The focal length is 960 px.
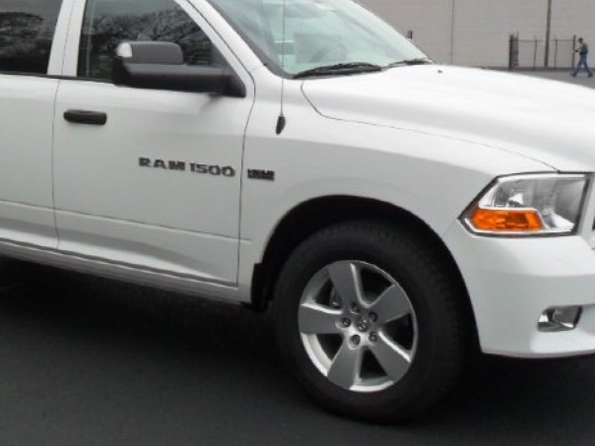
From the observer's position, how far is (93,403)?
14.2 feet

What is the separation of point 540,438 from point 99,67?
2715 millimetres

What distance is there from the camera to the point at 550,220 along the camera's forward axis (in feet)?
12.3

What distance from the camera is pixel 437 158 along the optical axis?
3.80 metres

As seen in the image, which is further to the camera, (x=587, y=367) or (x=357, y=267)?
(x=587, y=367)

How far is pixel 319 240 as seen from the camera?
13.5ft

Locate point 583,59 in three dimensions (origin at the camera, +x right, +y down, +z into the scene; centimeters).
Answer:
(1351, -778, 4647)

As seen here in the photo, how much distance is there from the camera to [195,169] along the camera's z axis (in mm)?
4364

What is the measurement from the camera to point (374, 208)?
4082 mm

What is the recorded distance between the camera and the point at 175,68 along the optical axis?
4202 millimetres

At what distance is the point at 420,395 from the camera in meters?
3.97

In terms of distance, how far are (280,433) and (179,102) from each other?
1548 mm

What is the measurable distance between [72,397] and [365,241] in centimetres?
156

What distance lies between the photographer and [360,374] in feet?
13.7

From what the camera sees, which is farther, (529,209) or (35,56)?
(35,56)

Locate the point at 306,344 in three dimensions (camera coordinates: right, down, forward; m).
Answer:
(0.04, 0.52, 4.23)

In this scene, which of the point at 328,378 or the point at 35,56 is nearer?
the point at 328,378

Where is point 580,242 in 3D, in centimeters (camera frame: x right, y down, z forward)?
(107, 7, 376)

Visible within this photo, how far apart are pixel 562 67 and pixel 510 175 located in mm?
60589

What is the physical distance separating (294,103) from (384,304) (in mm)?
945

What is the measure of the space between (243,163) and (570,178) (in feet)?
4.48
